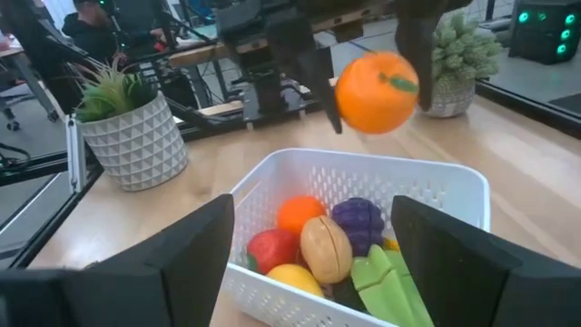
Question: Work out how much the end effector should move sideways and vertically to point at the orange fruit at (376, 87). I need it in centimeters. Answer in a sentence.
Answer: To center the orange fruit at (376, 87) on the tool axis, the gripper moves 4.2 cm to the right and 3.5 cm up.

Question: Which way is the white patterned plant pot at (133, 140) from the gripper, left or right? Answer in a sentence.
Answer: Relative to the gripper, the white patterned plant pot at (133, 140) is on the left.

Question: Along the tool's pointing axis, how far past the tip is the orange fruit at (376, 87)? I need it in centimeters. Answer in a sentence.
Answer: Moving straight along its axis, the tool tip reaches the level of the orange fruit at (376, 87) after 8.7 cm.

Question: Would the gripper still be short of the white patterned plant pot at (133, 140) after advancing 24 cm in the direction it points? (Y/N)
Answer: Y.

